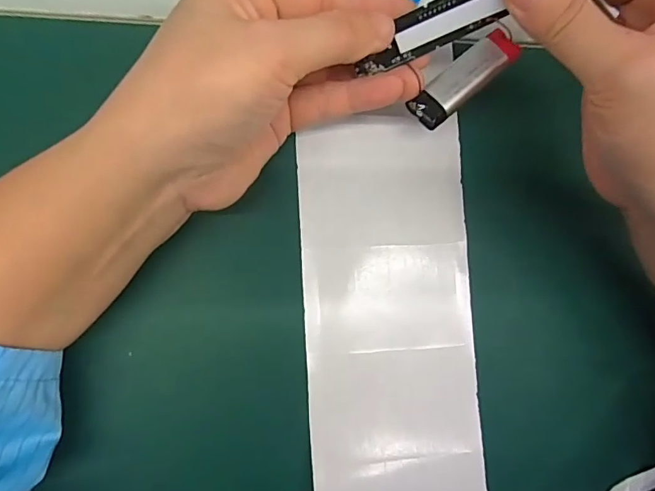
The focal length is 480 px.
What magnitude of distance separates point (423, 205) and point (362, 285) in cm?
4.9

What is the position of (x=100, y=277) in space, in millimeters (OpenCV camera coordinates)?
(-81, 11, 172)

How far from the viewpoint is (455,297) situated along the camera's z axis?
0.754 feet

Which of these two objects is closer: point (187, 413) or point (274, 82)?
point (274, 82)

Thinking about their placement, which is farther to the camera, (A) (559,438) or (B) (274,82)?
(A) (559,438)

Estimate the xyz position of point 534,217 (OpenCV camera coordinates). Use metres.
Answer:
(0.104, -0.014, 0.240)

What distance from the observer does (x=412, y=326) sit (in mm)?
226

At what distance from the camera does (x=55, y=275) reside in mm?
157

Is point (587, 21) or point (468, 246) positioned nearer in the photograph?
point (587, 21)

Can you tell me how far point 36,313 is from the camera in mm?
160

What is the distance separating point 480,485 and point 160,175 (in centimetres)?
19.5

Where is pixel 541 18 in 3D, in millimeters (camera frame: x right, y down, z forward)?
(74, -79, 166)

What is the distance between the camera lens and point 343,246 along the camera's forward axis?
0.226 m

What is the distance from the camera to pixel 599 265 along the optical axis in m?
0.242

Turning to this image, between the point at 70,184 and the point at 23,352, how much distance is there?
6.2 cm

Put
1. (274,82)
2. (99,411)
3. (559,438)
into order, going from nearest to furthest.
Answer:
(274,82) → (99,411) → (559,438)

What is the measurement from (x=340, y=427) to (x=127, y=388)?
0.096 m

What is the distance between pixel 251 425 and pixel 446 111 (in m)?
0.163

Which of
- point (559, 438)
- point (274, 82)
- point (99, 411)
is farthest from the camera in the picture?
point (559, 438)

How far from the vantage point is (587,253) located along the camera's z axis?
0.242 m

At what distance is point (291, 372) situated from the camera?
21.9 centimetres

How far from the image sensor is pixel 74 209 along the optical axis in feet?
0.491

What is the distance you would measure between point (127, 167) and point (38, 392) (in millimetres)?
90
